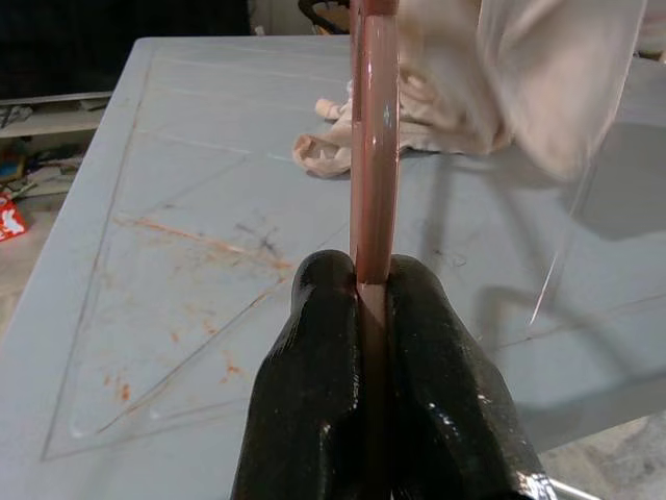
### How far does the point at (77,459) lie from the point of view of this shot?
14.0 centimetres

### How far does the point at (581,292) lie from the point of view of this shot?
21.2 centimetres

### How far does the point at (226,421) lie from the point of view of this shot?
15.1 centimetres

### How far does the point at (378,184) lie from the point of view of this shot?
7.8 centimetres

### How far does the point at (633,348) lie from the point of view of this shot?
18.3 centimetres

